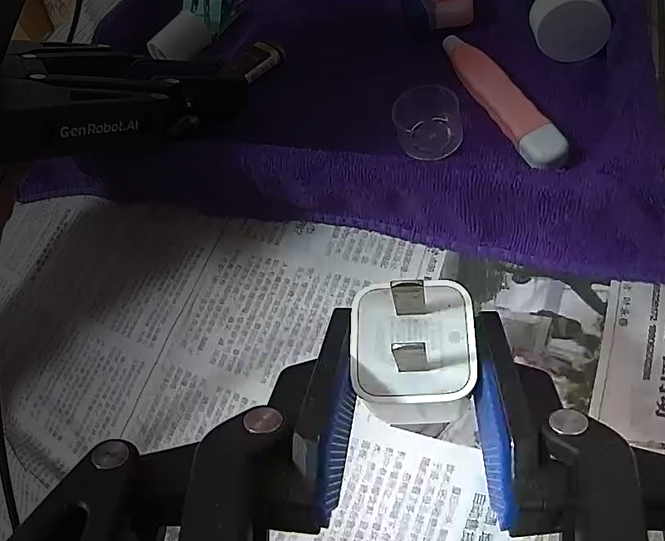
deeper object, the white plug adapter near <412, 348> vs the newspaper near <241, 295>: The newspaper.
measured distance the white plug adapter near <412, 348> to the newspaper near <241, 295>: 11.6 centimeters.
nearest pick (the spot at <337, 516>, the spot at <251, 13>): The spot at <337, 516>.
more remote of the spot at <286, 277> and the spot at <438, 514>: The spot at <286, 277>.
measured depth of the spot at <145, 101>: 17.5 centimeters.
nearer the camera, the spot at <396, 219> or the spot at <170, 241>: The spot at <396, 219>.
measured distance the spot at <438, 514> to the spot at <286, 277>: 10.5 centimeters.
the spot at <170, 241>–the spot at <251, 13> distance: 16.7 centimeters.
